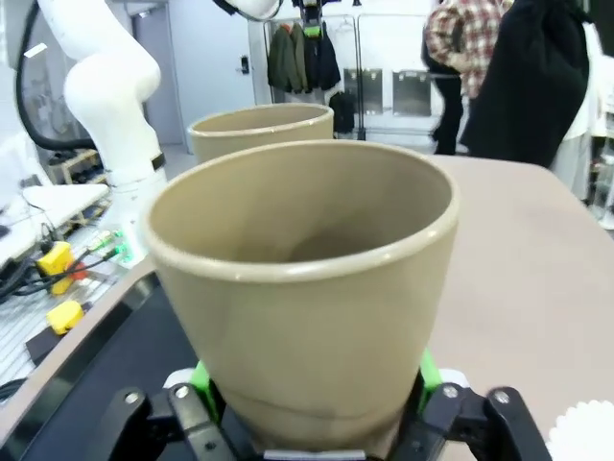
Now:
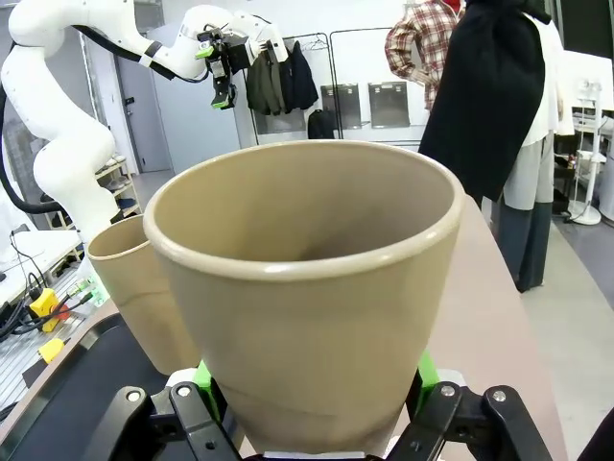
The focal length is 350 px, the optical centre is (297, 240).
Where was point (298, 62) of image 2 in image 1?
[324, 43]
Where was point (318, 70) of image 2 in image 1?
[343, 52]
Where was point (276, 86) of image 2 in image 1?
[300, 64]
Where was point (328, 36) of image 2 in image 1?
[356, 18]
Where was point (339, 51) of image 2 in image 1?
[366, 34]
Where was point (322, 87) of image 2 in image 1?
[345, 70]
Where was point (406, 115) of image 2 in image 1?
[428, 105]
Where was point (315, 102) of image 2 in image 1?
[337, 83]
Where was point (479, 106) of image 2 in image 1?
[527, 93]
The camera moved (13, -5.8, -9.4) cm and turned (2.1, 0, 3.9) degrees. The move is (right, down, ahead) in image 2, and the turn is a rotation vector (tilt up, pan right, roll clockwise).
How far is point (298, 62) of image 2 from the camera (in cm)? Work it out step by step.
In image 1: (324, 43)
Lens distortion: too large to triangulate
Estimated depth ≈ 353.6 cm
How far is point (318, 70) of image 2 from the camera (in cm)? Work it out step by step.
In image 1: (343, 52)
Lens distortion: too large to triangulate
Estimated depth ≈ 369.5 cm
